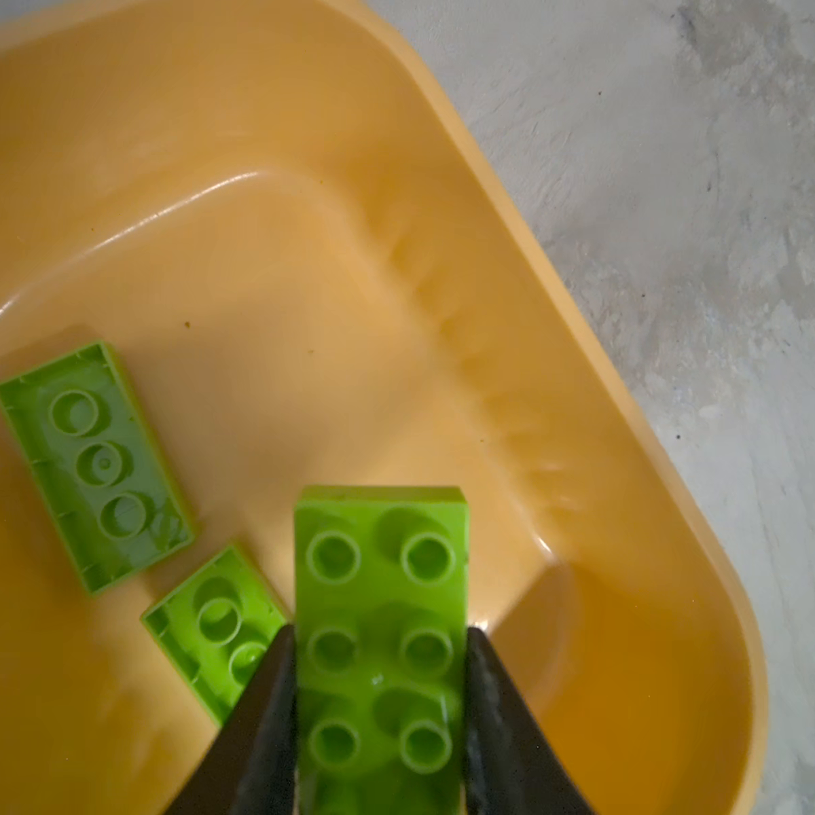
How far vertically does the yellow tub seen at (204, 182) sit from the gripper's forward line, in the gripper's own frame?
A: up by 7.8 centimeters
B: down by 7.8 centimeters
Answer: A
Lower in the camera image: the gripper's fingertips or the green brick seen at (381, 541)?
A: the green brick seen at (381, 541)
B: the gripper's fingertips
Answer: B
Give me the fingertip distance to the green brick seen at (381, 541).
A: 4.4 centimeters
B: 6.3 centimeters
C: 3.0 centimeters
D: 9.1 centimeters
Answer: C
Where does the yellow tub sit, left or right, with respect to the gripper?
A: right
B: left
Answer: B
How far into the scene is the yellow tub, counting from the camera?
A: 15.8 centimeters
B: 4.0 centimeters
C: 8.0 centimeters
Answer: A
